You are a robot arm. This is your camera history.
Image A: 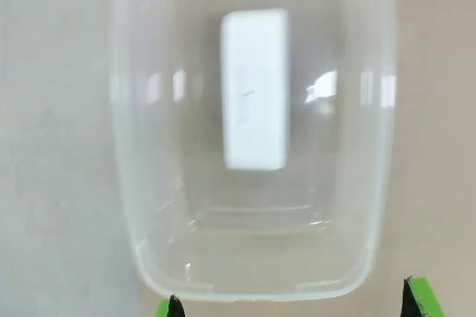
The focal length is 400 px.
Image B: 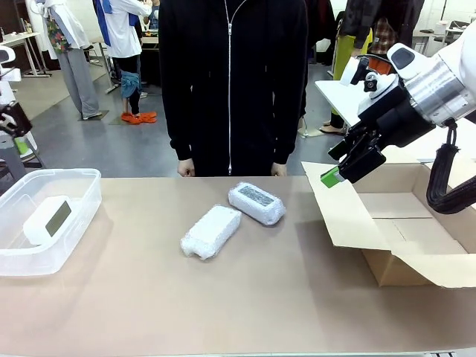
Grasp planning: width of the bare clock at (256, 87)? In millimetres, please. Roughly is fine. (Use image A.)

56

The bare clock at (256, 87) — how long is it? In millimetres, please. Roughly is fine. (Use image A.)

137

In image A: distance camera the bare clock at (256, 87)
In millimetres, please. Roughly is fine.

320

